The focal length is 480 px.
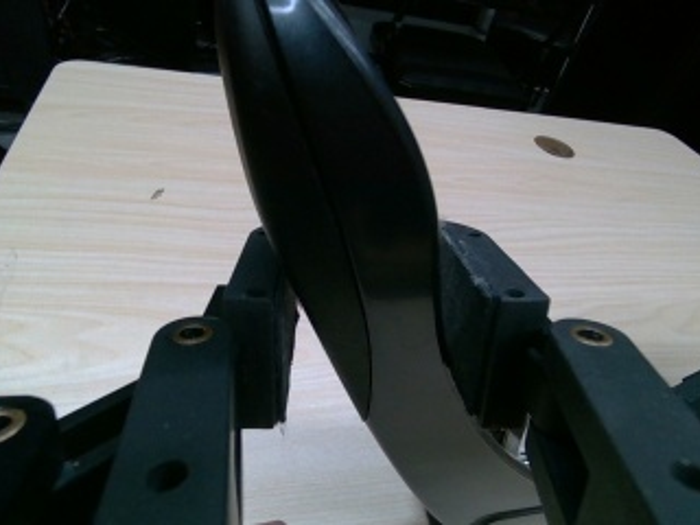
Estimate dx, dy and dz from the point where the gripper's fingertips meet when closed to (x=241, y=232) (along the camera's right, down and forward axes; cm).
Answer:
(-8.5, -2.4, 23.2)

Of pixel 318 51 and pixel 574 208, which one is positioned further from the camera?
pixel 574 208

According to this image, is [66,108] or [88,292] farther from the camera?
[66,108]

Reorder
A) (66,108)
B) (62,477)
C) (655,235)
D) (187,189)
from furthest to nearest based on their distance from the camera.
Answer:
(655,235) → (66,108) → (187,189) → (62,477)

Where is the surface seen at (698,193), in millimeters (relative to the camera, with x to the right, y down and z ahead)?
(413, -82, 574)

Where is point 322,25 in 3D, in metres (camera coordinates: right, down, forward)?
(-0.004, -0.030, 0.060)

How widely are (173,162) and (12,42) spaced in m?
1.229

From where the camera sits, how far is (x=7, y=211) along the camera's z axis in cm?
30.9

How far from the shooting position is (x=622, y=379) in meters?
0.066

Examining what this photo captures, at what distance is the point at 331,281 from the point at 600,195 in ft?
1.695

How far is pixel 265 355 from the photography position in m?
0.080

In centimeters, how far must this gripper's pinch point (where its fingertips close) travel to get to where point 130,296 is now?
22.1

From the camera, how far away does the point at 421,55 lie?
4.233 feet

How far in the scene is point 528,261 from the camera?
398 mm

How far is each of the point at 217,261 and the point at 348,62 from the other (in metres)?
0.273

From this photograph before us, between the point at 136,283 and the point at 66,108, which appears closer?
the point at 136,283

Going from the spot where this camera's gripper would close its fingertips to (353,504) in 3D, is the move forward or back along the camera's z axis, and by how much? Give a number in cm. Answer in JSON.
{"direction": "forward", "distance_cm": 11.5}

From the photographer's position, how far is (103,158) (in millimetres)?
370

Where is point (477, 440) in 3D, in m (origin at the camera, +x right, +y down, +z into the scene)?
(0.029, 0.040, 0.107)

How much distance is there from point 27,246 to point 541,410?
12.60 inches

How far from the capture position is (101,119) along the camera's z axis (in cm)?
40.9

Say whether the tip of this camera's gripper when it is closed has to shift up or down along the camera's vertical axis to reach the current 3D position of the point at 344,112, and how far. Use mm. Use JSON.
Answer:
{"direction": "up", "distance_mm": 23}

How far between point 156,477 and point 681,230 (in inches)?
22.77

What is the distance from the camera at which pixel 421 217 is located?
0.240ft

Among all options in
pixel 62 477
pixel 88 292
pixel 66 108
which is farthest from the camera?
pixel 66 108

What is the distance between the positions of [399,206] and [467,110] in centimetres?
57.4

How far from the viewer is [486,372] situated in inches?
3.34
